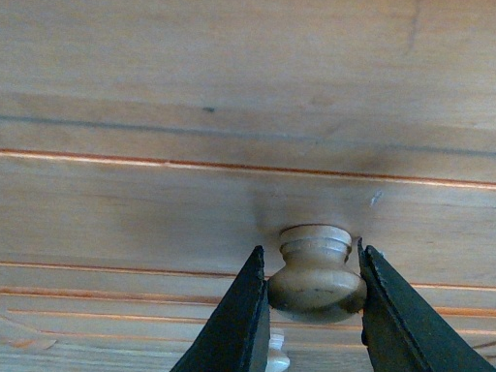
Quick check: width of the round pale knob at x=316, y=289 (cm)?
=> 1.7 centimeters
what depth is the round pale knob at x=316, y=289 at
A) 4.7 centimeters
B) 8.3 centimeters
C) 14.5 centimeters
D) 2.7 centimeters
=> B) 8.3 centimeters
